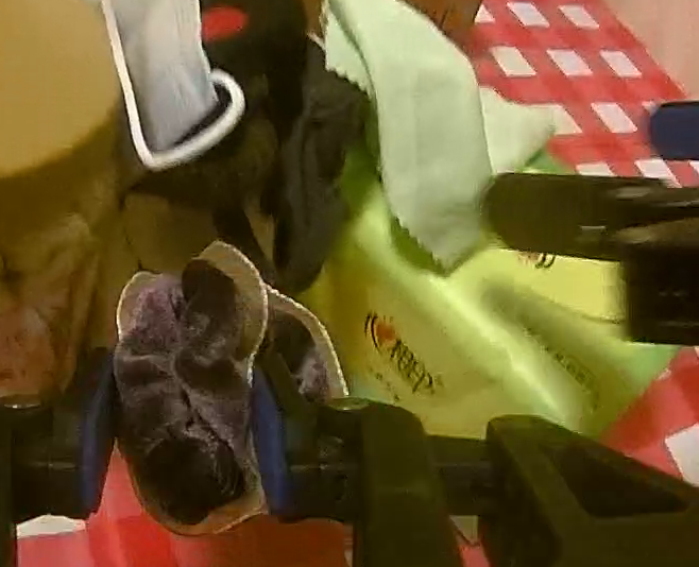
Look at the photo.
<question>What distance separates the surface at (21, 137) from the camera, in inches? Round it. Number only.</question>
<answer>6</answer>
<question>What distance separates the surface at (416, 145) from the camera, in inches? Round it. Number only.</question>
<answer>9</answer>
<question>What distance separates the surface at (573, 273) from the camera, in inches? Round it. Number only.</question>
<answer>10</answer>
